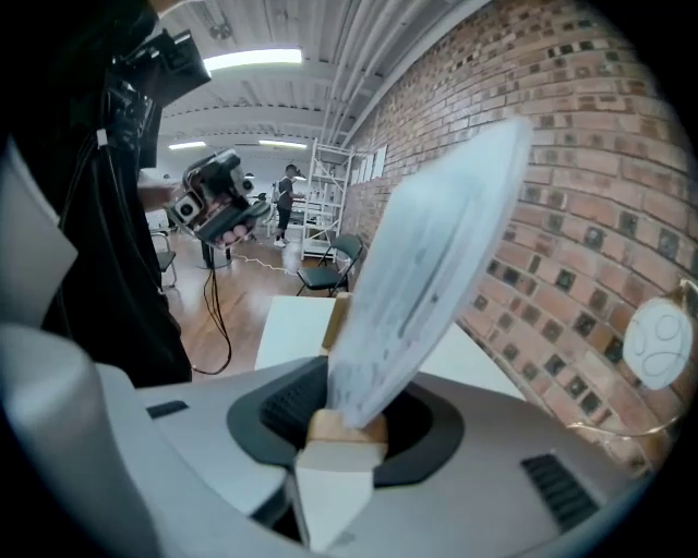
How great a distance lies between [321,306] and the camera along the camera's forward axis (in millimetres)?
481

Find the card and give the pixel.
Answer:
(425, 273)

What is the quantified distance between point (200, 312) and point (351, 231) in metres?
1.90

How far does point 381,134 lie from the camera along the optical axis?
4.155ft

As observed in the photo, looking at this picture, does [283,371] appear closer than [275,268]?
Yes

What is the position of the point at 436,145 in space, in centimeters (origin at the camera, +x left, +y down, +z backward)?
(-43.4, -64.5, -62.2)

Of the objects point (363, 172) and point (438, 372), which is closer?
point (438, 372)

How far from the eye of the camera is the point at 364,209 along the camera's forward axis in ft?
5.36

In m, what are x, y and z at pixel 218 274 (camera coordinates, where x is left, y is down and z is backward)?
(1.761, -0.034, -1.902)

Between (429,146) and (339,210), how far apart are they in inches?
83.32

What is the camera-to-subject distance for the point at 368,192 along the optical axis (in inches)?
61.21

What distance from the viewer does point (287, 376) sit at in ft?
0.25

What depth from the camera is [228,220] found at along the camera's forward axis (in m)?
0.19

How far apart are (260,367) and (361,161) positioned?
7.483 feet

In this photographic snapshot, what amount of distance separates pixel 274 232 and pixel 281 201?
0.79 m

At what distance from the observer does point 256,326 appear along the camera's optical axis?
1308mm

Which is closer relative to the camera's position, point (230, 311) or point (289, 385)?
point (289, 385)

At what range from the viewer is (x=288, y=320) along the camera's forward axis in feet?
1.31
